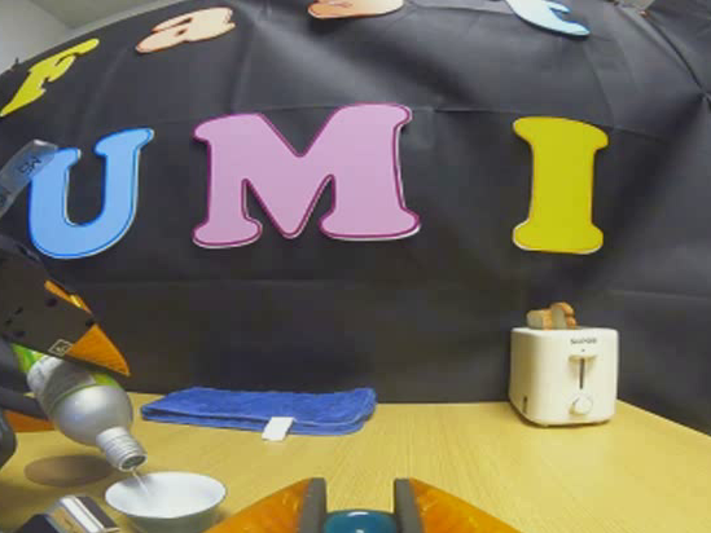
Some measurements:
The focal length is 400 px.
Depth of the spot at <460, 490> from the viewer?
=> 27.4cm.
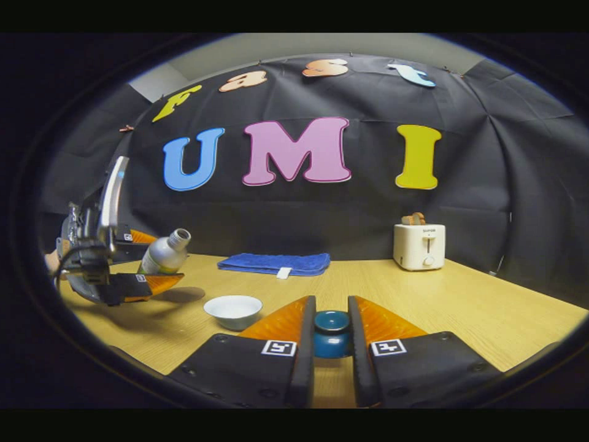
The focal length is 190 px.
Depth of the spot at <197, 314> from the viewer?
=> 24.4cm.
